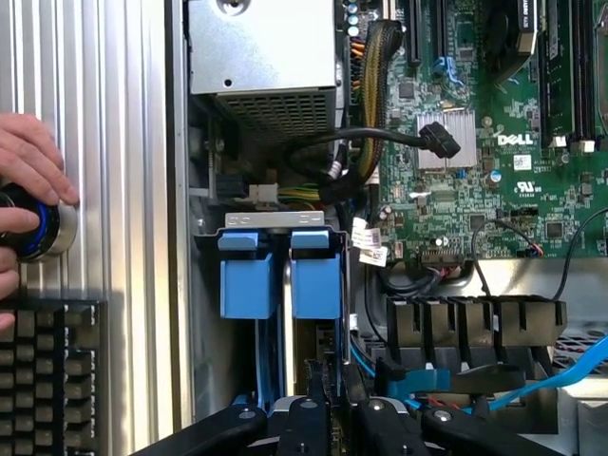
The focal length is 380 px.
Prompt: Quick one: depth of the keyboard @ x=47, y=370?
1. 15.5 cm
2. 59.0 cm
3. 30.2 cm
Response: 3

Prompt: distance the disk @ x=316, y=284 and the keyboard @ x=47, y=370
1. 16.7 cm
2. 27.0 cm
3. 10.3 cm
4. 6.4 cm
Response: 2

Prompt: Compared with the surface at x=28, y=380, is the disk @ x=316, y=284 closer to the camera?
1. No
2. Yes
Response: 2

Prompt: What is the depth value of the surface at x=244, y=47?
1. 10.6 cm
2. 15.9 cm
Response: 2

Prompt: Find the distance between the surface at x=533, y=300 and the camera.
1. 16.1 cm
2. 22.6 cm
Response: 2

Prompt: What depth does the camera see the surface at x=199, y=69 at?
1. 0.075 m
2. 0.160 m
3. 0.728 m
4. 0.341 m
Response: 2

